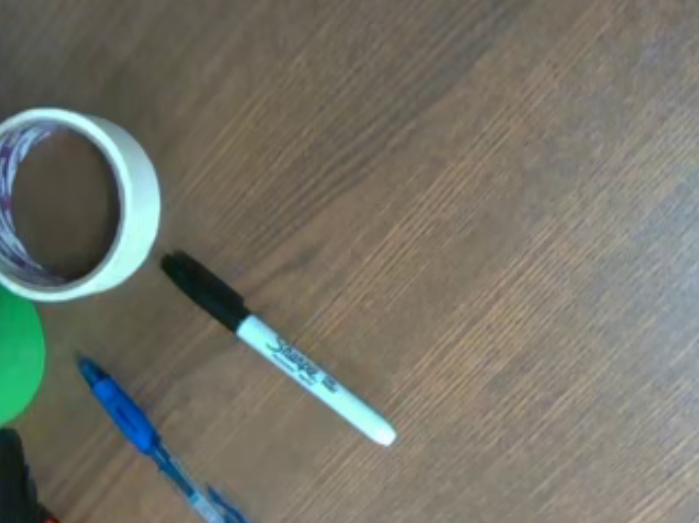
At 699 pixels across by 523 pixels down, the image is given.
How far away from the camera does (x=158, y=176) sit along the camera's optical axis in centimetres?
34.6

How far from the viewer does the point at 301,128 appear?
0.328 metres

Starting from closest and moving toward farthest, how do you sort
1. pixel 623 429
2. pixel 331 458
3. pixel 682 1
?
pixel 682 1 < pixel 623 429 < pixel 331 458

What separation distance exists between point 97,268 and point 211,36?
12.1cm

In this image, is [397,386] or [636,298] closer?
[636,298]

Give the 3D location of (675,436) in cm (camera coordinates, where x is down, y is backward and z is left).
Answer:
(7.5, -30.5, -14.0)

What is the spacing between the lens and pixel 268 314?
0.340m

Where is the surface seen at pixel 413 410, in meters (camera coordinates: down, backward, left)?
(0.067, -0.330, -0.029)

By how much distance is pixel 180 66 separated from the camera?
338mm

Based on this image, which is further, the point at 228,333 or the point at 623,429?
the point at 228,333

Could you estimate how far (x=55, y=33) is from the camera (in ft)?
1.152

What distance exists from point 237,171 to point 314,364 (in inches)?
3.83

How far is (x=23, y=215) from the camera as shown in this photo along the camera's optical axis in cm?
36.5

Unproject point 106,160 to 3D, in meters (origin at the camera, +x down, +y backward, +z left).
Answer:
(-0.050, -0.351, 0.119)

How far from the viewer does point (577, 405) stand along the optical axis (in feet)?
1.027

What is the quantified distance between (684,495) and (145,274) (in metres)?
0.265

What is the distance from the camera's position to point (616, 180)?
0.299 m

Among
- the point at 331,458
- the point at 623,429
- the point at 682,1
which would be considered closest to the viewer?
the point at 682,1

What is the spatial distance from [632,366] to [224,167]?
0.672 feet

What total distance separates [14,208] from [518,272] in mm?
252

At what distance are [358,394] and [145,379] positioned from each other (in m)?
0.107

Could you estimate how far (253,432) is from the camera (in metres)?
0.348
